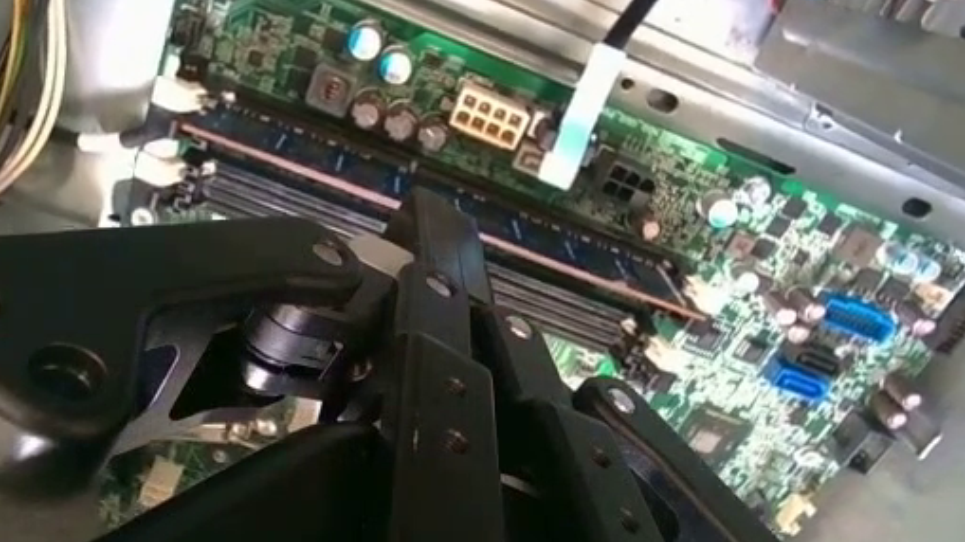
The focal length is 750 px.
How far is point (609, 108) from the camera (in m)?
0.200
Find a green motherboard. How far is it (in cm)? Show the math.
Pixel: (793, 309)
Edges: (203, 105), (933, 414)
Span in the image = sqrt((933 - 203)^2 + (414 - 105)^2) = 793 px
Actual span: about 23.3 cm
Depth = focal length * actual span / span in the image = 750 * 23.3 / 793 = 22.0 cm
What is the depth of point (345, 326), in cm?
10.9
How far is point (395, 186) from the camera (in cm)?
18.7
